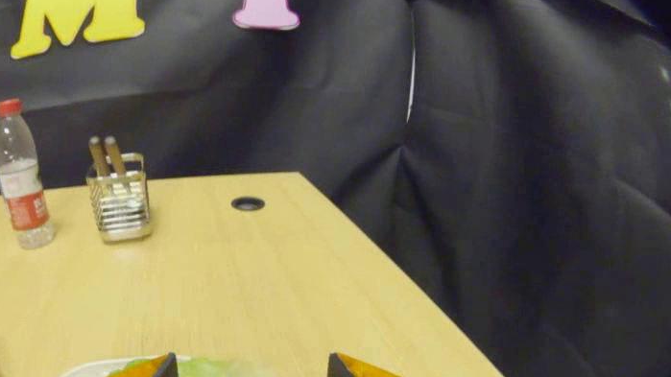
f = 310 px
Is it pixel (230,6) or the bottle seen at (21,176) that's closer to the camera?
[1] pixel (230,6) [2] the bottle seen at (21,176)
2
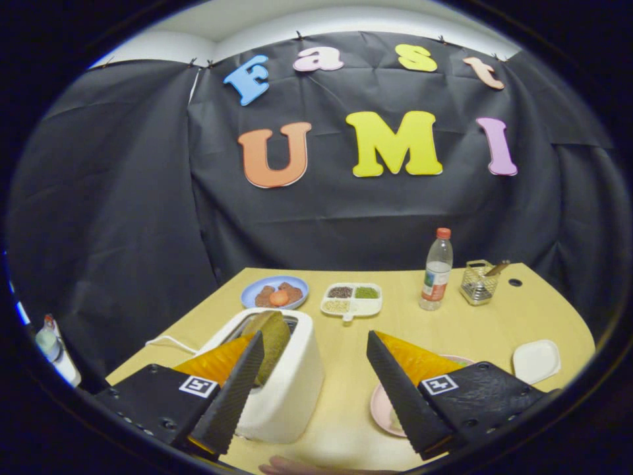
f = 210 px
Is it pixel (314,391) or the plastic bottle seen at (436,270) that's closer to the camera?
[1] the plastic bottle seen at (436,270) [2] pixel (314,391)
2
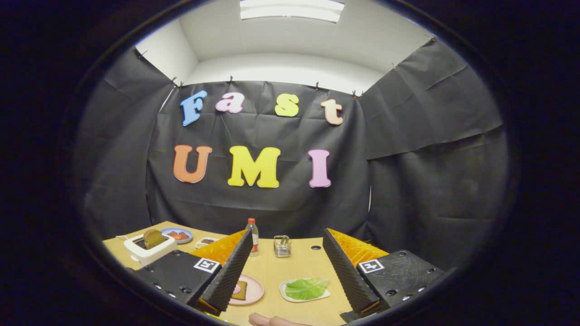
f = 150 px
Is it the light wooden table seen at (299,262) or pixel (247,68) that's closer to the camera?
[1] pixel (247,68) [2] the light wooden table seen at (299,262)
2
